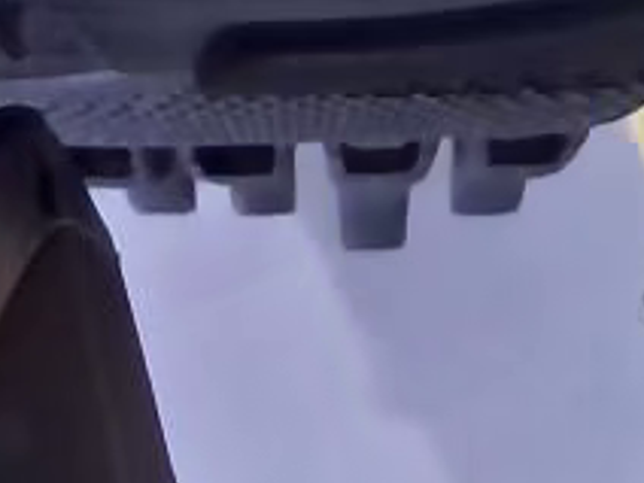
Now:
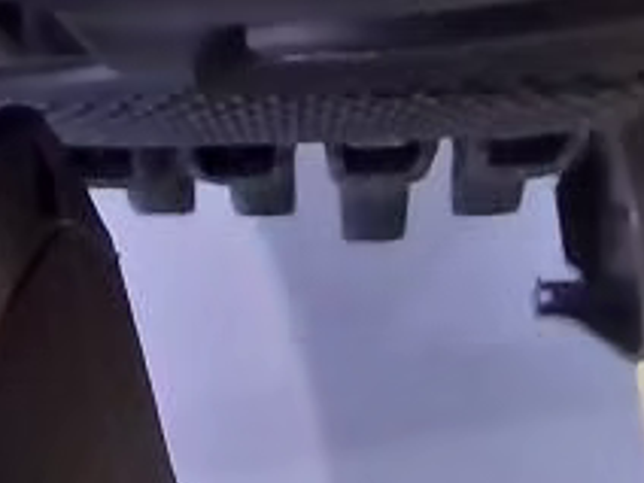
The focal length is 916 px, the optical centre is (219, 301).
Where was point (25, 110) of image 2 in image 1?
on the gripper
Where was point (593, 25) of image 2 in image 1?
on the gripper
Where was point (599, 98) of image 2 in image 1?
on the gripper
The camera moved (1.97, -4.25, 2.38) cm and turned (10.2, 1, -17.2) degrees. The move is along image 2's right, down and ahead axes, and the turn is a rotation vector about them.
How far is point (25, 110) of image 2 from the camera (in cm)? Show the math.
Same point in image 1: it moves with the camera, so can't triangulate
Depth by eye ≈ 7.6 cm
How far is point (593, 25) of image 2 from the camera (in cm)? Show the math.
Same point in image 1: it moves with the camera, so can't triangulate
Depth by eye ≈ 6.0 cm
